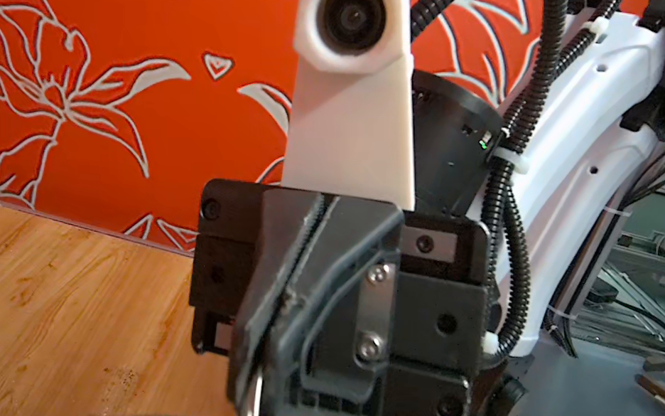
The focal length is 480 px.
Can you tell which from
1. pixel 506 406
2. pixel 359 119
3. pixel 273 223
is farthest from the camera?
pixel 506 406

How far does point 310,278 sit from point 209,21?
620 mm

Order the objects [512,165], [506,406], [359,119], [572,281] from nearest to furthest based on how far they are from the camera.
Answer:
[359,119] → [512,165] → [506,406] → [572,281]

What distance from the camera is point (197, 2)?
0.64 meters

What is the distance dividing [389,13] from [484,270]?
3.28 inches

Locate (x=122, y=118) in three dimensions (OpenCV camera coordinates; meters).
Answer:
(-0.325, -0.130, 0.688)

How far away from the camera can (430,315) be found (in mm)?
164

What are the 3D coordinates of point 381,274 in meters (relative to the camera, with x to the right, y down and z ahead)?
(0.014, 0.019, 0.152)

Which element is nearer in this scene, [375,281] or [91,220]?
[375,281]

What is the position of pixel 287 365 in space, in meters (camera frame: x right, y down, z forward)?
(-0.010, 0.029, 0.097)

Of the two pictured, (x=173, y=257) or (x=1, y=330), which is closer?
(x=1, y=330)

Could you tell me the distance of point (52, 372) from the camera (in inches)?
17.12

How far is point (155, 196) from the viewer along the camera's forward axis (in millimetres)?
738

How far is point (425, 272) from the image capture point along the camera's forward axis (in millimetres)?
173

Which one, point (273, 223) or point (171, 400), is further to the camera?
point (171, 400)

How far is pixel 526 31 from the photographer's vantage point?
0.69 m

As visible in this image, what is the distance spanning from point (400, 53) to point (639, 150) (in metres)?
0.29

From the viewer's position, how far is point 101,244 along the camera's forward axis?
0.64 metres

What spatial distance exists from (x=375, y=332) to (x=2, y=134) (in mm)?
776

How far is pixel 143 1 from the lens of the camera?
2.063 ft

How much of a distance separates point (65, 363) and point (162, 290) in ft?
0.54

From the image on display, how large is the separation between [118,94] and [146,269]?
0.26 metres

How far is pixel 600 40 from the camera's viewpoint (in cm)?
36.0
